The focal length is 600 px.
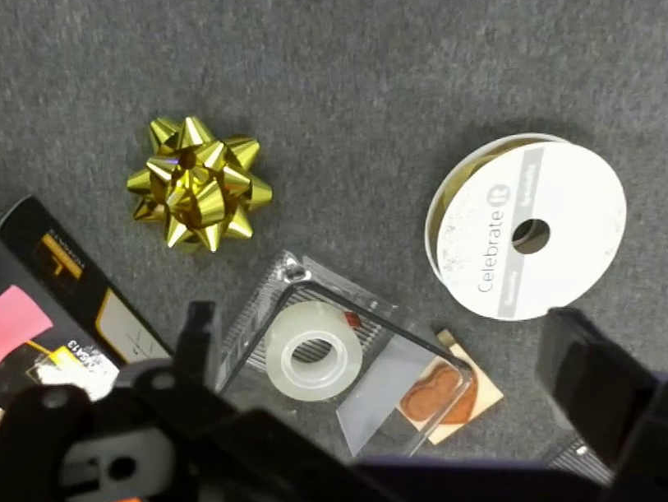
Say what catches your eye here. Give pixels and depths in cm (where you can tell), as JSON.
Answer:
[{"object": "grey cloth", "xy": [357, 62], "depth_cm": 29.4}, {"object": "ribbon", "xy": [525, 202], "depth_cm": 31.6}, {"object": "gold bow", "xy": [199, 189], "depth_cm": 28.0}, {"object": "clear box", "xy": [357, 290]}]

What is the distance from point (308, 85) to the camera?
292mm

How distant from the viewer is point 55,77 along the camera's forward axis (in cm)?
27.3

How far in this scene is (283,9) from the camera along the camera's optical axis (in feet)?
0.914

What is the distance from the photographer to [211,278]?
1.069 feet

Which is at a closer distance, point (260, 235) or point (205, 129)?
point (205, 129)

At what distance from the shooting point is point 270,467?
83mm

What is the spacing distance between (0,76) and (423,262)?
0.768 ft

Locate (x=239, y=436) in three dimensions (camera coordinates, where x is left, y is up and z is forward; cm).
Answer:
(1.4, -2.8, 9.0)

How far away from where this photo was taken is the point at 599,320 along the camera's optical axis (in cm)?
37.6

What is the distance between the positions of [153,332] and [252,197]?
0.102 m

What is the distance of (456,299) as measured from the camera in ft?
1.166

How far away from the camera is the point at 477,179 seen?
0.307m

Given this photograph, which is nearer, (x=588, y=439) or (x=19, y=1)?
(x=588, y=439)

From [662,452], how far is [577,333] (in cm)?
5.7

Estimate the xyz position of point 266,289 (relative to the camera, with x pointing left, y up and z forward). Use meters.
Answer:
(0.037, -0.021, 0.329)

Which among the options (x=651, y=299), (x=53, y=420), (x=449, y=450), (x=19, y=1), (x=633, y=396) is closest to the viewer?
(x=53, y=420)
